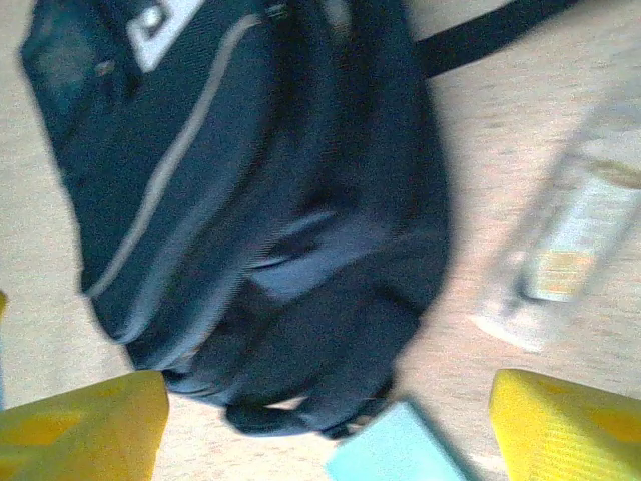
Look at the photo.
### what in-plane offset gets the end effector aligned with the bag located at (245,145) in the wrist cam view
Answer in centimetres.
3.4 centimeters left and 3.6 centimeters up to line up with the bag located at (245,145).

